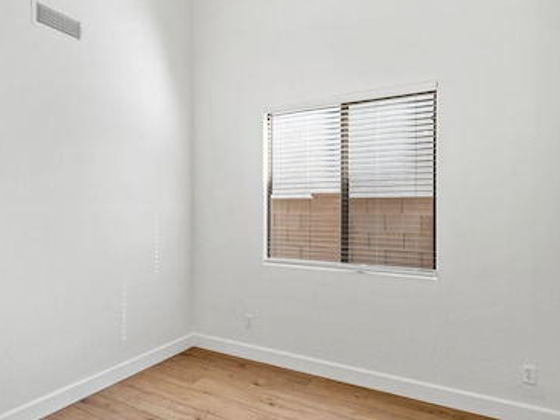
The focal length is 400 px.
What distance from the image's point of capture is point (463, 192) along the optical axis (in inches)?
107

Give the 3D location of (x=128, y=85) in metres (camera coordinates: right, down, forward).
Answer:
(-1.18, -0.96, 3.04)

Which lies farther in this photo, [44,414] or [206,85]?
[206,85]

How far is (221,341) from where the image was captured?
357 cm

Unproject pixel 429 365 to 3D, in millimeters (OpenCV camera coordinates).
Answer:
(984, 1042, 2792)

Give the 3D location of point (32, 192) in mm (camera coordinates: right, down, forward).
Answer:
(-1518, -105, 2356)

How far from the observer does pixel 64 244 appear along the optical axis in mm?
2556

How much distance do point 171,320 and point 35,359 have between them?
123 centimetres

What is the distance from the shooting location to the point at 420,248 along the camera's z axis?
291cm

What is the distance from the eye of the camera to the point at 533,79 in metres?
2.51

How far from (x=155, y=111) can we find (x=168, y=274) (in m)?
1.39

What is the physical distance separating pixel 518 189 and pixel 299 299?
1.68 meters

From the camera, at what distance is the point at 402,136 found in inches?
117

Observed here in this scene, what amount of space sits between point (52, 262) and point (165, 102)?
163cm

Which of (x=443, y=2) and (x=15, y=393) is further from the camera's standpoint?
(x=443, y=2)

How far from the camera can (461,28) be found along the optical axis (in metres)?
2.68

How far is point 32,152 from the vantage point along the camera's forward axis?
236 cm

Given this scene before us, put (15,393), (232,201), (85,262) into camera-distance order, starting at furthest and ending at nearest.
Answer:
(232,201)
(85,262)
(15,393)

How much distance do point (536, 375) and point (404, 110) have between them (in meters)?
1.85

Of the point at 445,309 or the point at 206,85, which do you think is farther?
the point at 206,85

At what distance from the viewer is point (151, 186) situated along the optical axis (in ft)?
10.7

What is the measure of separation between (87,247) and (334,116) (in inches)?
81.9

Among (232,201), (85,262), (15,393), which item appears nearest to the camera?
(15,393)
